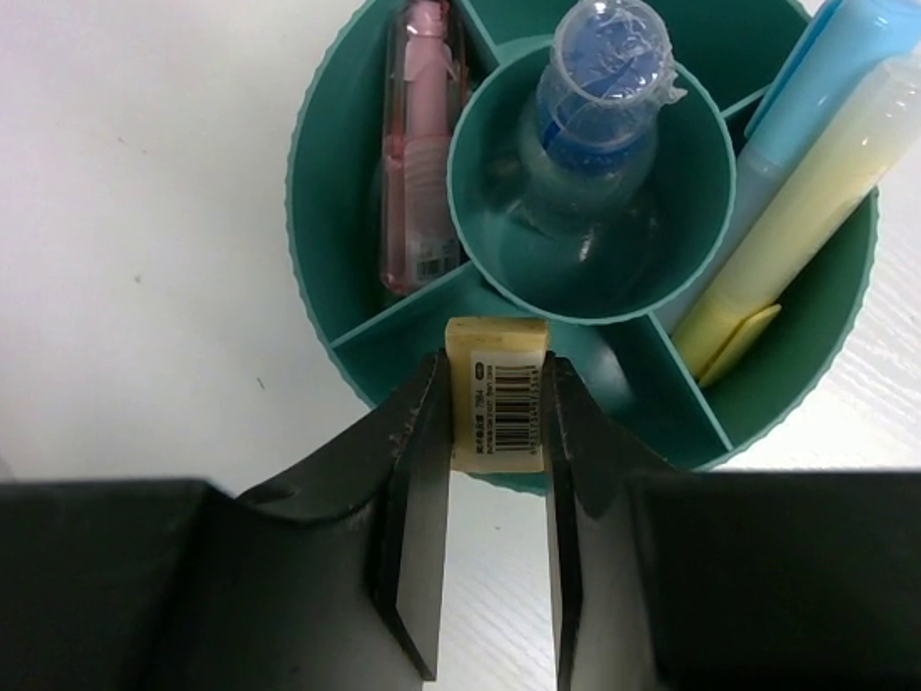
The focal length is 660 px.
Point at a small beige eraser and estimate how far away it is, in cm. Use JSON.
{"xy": [496, 413], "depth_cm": 13.8}
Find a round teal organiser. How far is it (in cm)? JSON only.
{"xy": [831, 307], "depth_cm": 16.8}
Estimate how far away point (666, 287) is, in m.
0.143
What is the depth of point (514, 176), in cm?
15.3
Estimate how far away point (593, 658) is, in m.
0.065
